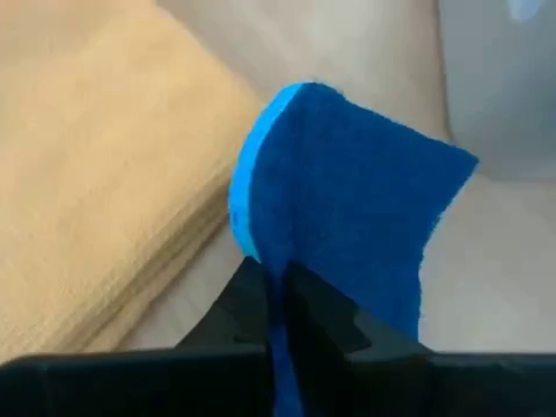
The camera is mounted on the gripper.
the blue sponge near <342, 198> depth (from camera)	12 cm.
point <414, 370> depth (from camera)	4 cm.
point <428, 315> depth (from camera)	16 cm.
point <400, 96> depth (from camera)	17 cm.
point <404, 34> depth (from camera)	18 cm.
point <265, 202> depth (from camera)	10 cm.
